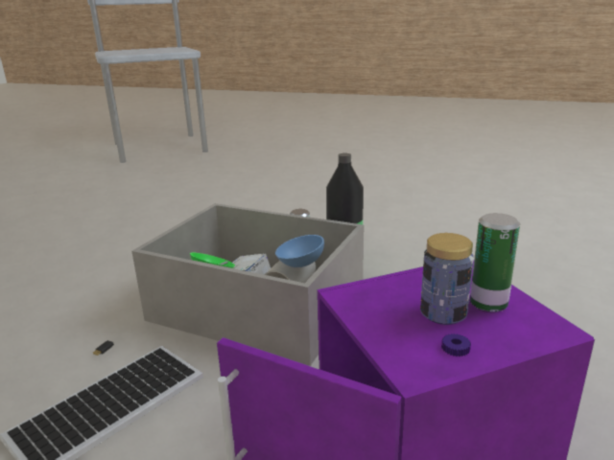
Which of the jar at (446,278) and the keyboard at (101,408) is at the front, depth-wise? -> the jar
How far away does point (311,129) sit from the point where this was shot? In cm, please. -> 284cm
Determine the distance from the keyboard at (101,408) to the can at (494,262). In cm, please. -> 67cm
Where along the depth axis is the gear at (456,345), counting from the camera? In cm, please. -> 63cm
What is the depth separation between point (482,395) and point (356,365), the farther of the two? In cm, please. -> 25cm
